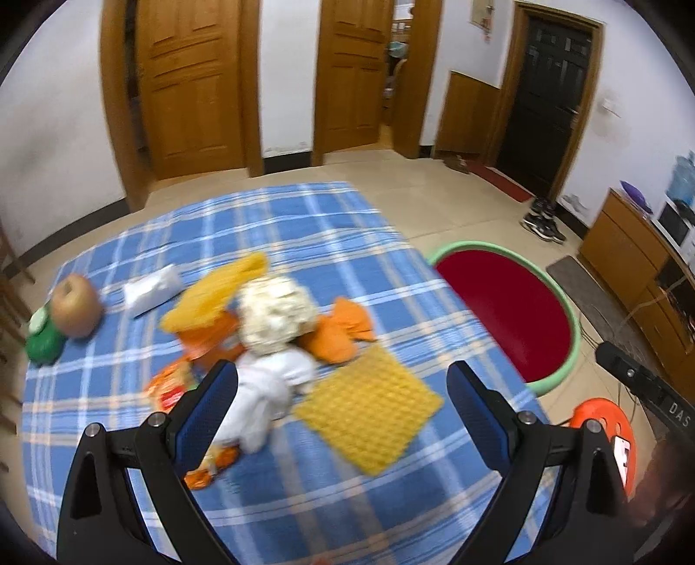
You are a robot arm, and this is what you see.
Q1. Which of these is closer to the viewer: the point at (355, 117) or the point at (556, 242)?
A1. Between the point at (556, 242) and the point at (355, 117), the nearer to the camera turns out to be the point at (556, 242).

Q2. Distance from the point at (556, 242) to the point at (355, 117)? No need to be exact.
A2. Measured in 3D, the distance from the point at (355, 117) to the point at (556, 242) is 6 ft.

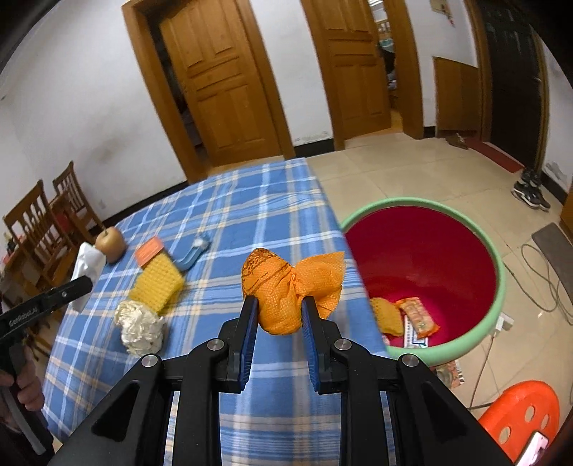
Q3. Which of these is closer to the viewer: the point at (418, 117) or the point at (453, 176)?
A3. Between the point at (453, 176) and the point at (418, 117), the nearer to the camera turns out to be the point at (453, 176).

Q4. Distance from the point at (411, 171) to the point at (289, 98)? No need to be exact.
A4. Measured in 3D, the distance from the point at (289, 98) to the point at (411, 171) is 4 ft.

